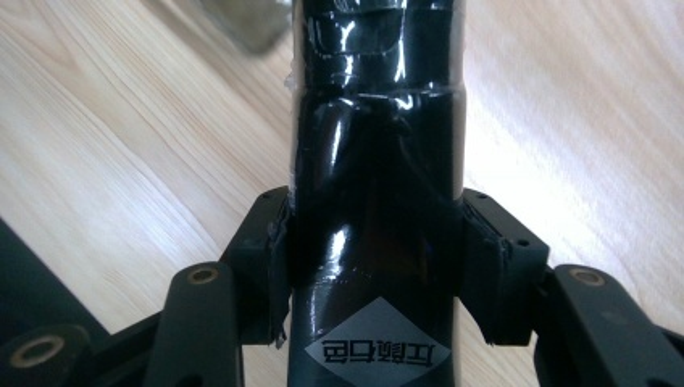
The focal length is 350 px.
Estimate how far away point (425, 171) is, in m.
0.067
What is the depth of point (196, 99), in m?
0.192
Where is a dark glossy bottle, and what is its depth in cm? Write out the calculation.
Position in the image: (376, 186)
Endpoints: (290, 191), (458, 195)
Apparent size = sqrt((458 - 290)^2 + (195 - 191)^2) = 168 px
Real size ≈ 3.5 cm
Distance = focal length * real size / apparent size = 350 * 3.5 / 168 = 7.3 cm
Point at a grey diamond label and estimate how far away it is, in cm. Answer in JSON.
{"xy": [376, 350], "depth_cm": 7.5}
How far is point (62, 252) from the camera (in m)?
0.207
